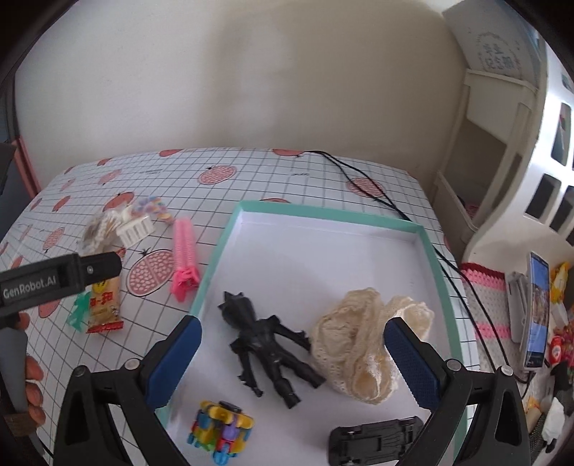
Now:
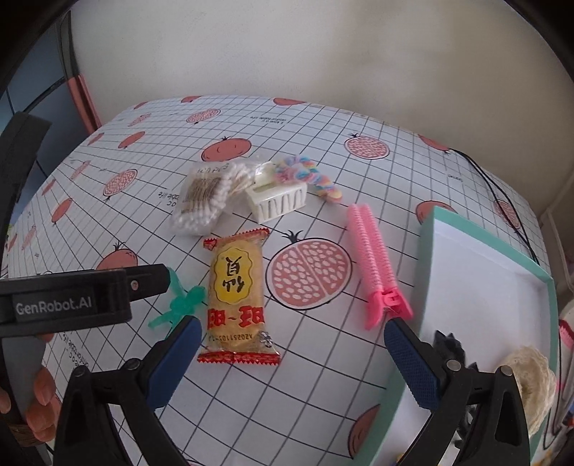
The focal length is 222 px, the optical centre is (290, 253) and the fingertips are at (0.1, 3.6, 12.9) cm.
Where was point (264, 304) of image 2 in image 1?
[123, 296]
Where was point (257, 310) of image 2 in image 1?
[109, 293]
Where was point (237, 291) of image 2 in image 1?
[102, 285]
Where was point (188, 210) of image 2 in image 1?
[85, 246]
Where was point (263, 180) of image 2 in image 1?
[127, 219]
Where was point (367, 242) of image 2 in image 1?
[178, 242]
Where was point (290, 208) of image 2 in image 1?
[144, 234]
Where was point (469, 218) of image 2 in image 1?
[304, 203]
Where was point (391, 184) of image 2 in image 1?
[226, 198]
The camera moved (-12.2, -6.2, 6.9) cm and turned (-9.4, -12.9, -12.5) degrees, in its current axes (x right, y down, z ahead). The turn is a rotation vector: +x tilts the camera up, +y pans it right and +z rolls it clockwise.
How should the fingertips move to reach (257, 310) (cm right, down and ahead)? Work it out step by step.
In image 1: (109, 293)
Lens distortion: large, but it mostly cancels out here
Without the rotation = (109, 293) rotated by (9.4, 12.9, 12.5) degrees = (180, 224)
Disparity in y = 224 − 310 = -86 px
Pixels from centre = 224 − 253 = -29 px
Depth = (focal length × move down − pixels from centre × move ahead) ÷ disparity = (222 × (-6.2) − (-29) × 6.9) ÷ (-86) = (-1376.4 − (-200.1)) ÷ (-86) = -1176.3 ÷ (-86) = 13.7 cm
Right of the camera ≈ -2.1 cm
Down from the camera ≈ 3.7 cm
Offset = (right, down, depth) − fingertips = (-2.1, 3.7, 13.7) − (0.1, 3.6, 12.9) = (-2.2, 0.1, 0.8) cm
Between the fingers? maybe
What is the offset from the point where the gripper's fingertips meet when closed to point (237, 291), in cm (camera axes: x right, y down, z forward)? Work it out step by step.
In image 1: (102, 285)
Lens distortion: large, but it mostly cancels out here
Without the rotation = (102, 285) rotated by (9.4, 12.9, 12.5) degrees = (176, 216)
Disparity in y = 216 − 291 = -75 px
Pixels from centre = 216 − 253 = -37 px
Depth = (focal length × move down − pixels from centre × move ahead) ÷ disparity = (222 × (-6.2) − (-37) × 6.9) ÷ (-75) = (-1376.4 − (-255.3)) ÷ (-75) = -1121.1 ÷ (-75) = 14.9 cm
Right of the camera = (x − centre x) × depth ÷ focal length = (237 − 290) × 14.9 ÷ 222 = -3.6 cm
Down from the camera = (y − centre y) × depth ÷ focal length = (291 − 253) × 14.9 ÷ 222 = 2.6 cm
Offset = (right, down, depth) − fingertips = (-3.6, 2.6, 14.9) − (0.1, 3.6, 12.9) = (-3.7, -1.0, 2.0) cm
Between the fingers? no
